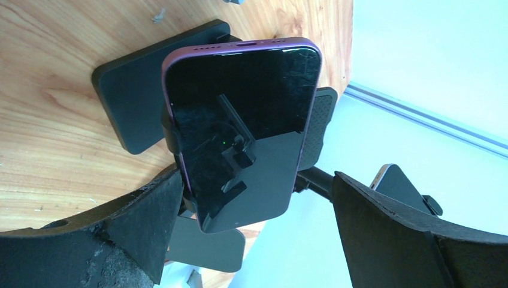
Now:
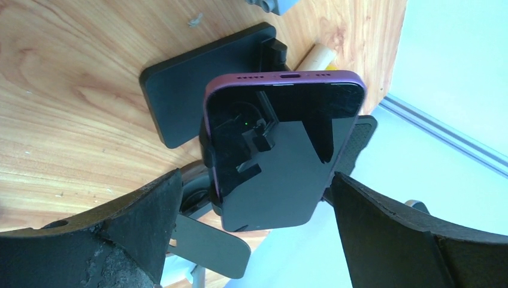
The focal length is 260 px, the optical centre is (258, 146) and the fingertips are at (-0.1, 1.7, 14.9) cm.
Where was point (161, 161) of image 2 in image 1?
[142, 164]
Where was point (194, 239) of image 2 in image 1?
[189, 240]
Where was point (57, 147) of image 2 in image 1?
[32, 156]
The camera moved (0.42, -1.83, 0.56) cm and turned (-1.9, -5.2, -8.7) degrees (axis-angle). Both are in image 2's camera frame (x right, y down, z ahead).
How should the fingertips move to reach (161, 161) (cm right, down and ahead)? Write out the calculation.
Same point in image 1: (142, 164)
Lens distortion: small
Without the rotation = (142, 164) rotated by (1.9, 5.2, 8.7) degrees = (169, 140)
Disparity in y = 140 - 161 = -21 px
Pixels from centre = 140 - 146 = -6 px
Depth = (focal length * move down - pixels from centre * move ahead) / disparity = (260 * (-1.83) - (-6) * 0.56) / (-21) = (-475.8 - (-3.36)) / (-21) = -472.44 / (-21) = 22.5 cm
Right of the camera = (x - centre x) * depth / focal length = (161 - 258) * 22.5 / 260 = -8.4 cm
Down from the camera = (y - centre y) * depth / focal length = (161 - 146) * 22.5 / 260 = 1.3 cm
Offset = (right, down, depth) - fingertips = (-8.4, 1.3, 22.5) - (-0.1, 1.7, 14.9) = (-8.3, -0.4, 7.6) cm
Between the fingers? no
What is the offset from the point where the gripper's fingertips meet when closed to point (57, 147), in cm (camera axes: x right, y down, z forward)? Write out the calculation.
Same point in image 1: (32, 156)
Lens distortion: small
Without the rotation = (32, 156) rotated by (1.9, 5.2, 8.7) degrees = (72, 117)
Disparity in y = 117 - 147 = -30 px
Pixels from centre = 117 - 146 = -29 px
Depth = (focal length * move down - pixels from centre * move ahead) / disparity = (260 * (-1.83) - (-29) * 0.56) / (-30) = (-475.8 - (-16.24)) / (-30) = -459.56 / (-30) = 15.3 cm
Right of the camera ~ -12.0 cm
Down from the camera ~ 0.1 cm
Offset = (right, down, depth) - fingertips = (-12.0, 0.1, 15.3) - (-0.1, 1.7, 14.9) = (-11.9, -1.6, 0.4) cm
Between the fingers? no
